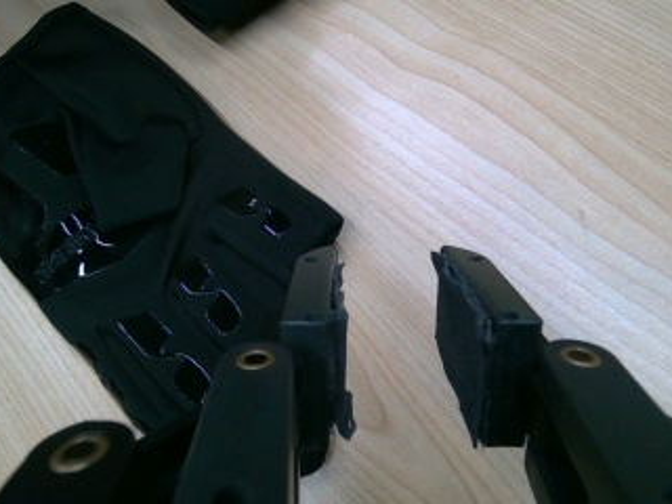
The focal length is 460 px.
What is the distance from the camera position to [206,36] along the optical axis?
0.21 m

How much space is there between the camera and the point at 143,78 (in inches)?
7.88

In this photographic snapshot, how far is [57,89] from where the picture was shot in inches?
7.83

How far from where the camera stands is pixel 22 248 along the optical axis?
17.8cm

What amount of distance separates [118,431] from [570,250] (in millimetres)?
152

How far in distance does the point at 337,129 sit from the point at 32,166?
124 mm

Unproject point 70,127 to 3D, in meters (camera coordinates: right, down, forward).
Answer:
(-0.110, -0.052, 0.192)

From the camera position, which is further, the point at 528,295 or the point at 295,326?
the point at 528,295

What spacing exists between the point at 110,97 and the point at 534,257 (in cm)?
18.4

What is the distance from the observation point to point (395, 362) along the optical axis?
154 millimetres

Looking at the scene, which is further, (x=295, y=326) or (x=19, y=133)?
(x=19, y=133)

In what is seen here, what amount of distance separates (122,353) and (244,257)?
53mm

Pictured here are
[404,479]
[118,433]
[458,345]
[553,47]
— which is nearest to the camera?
[118,433]

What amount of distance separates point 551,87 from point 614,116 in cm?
2.7

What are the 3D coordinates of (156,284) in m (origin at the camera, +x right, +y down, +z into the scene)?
(-0.064, 0.012, 0.165)

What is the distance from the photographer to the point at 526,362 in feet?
0.24

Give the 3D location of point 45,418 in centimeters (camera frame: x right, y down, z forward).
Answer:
(-10.1, 5.8, 16.0)

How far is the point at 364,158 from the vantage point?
0.596 feet

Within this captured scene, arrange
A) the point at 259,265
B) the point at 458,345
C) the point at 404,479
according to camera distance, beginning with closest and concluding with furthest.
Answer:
the point at 458,345
the point at 404,479
the point at 259,265

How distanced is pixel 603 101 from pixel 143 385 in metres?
0.20

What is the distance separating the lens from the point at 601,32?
19.0 centimetres

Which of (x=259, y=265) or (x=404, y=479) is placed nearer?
(x=404, y=479)

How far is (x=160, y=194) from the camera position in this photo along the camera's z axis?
0.18m
